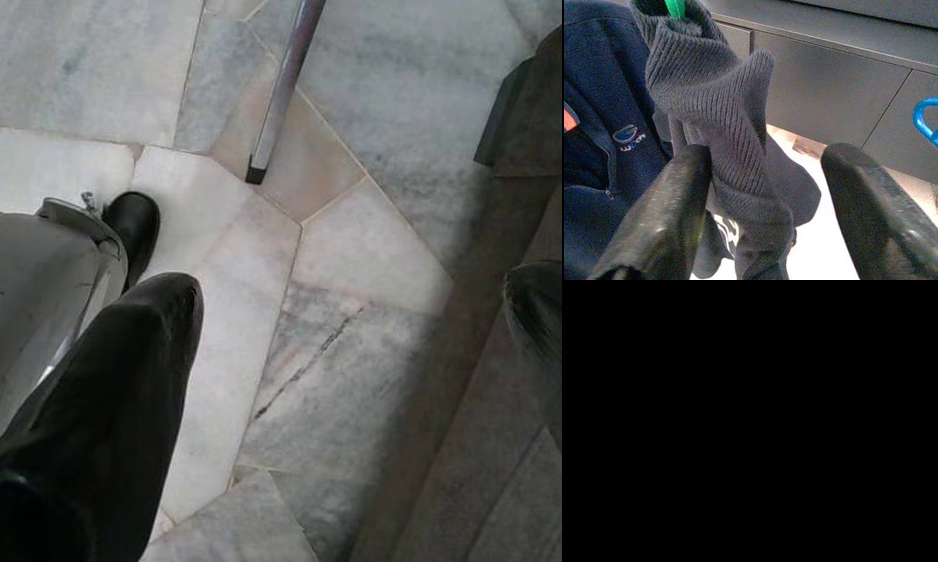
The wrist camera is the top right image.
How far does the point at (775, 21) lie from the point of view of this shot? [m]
Estimated at 0.542 metres.
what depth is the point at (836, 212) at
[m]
That's 0.089 metres.
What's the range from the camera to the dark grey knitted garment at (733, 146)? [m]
0.080 metres or so.
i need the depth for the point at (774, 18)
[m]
Roughly 0.553 metres from the viewpoint.
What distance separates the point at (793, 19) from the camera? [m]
Looks like 0.549 metres.
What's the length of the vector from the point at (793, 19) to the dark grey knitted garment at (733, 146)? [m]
Close to 0.559 metres.
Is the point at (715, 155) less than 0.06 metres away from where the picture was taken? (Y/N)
N
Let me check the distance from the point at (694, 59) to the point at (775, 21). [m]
Best guess: 0.533 metres.
